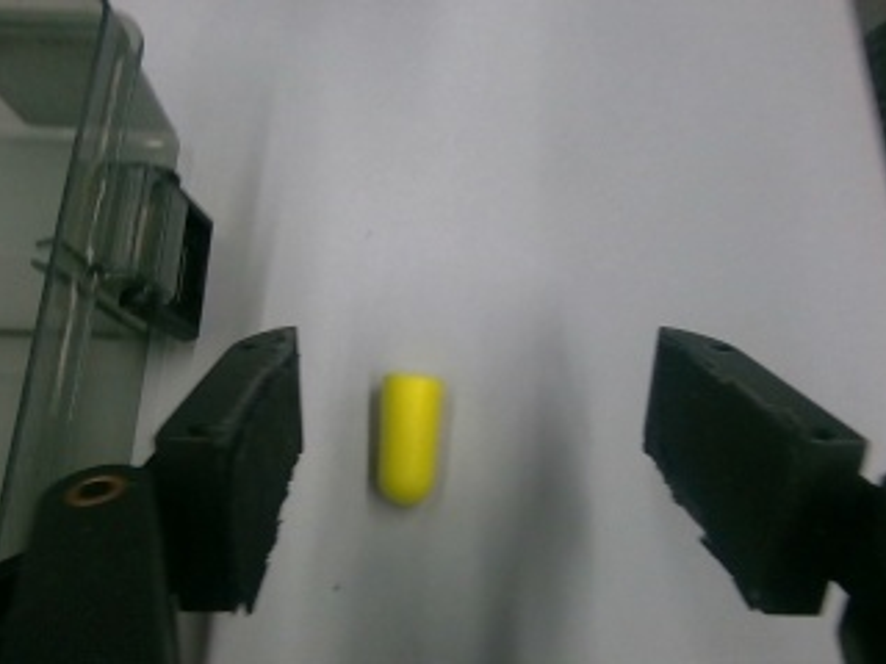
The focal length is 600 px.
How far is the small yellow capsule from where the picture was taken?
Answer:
0.116 meters
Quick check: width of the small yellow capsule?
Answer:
0.011 meters
